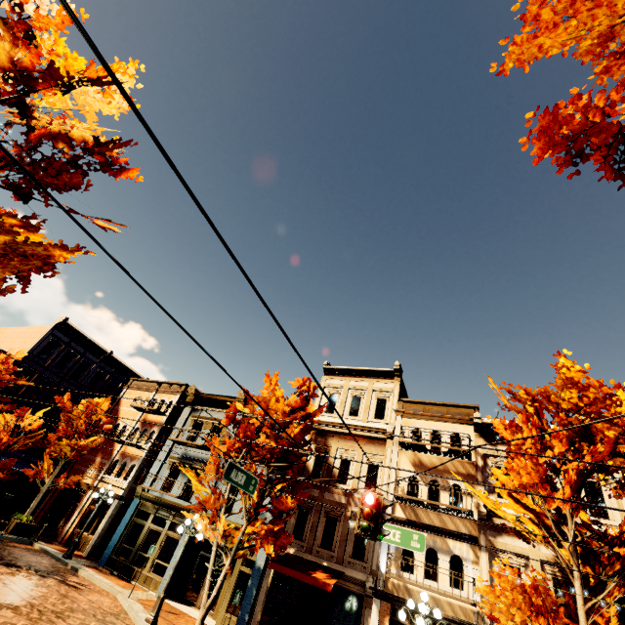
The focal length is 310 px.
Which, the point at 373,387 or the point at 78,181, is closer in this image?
the point at 78,181

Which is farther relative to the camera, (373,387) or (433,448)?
(373,387)

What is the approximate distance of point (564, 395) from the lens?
363 inches

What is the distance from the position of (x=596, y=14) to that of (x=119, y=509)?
97.0 feet

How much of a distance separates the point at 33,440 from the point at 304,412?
55.0ft

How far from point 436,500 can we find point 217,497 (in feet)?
33.6

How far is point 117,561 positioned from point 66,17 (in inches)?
961

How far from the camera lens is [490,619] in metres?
10.6

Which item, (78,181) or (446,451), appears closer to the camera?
(78,181)

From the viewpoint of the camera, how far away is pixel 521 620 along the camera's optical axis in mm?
8461

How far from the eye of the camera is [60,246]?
19.1 feet

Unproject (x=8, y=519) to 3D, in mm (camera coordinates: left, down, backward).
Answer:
(17507, 11887, -17984)

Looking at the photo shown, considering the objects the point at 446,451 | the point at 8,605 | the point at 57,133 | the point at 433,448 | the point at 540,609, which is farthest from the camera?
the point at 433,448

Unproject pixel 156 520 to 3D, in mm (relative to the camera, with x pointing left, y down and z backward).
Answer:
(9501, 12659, -19062)

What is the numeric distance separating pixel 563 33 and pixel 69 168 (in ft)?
27.9

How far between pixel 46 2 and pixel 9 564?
1981 cm

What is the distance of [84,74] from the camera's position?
566 cm

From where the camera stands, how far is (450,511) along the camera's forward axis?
14.1m

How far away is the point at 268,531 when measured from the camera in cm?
1378

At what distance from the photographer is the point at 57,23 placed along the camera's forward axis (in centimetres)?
526

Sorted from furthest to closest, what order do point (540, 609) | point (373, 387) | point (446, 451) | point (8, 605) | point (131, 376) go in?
point (131, 376), point (373, 387), point (446, 451), point (8, 605), point (540, 609)

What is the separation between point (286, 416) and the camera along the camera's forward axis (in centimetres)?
1684

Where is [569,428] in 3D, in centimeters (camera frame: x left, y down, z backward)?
(-328, 147, -398)
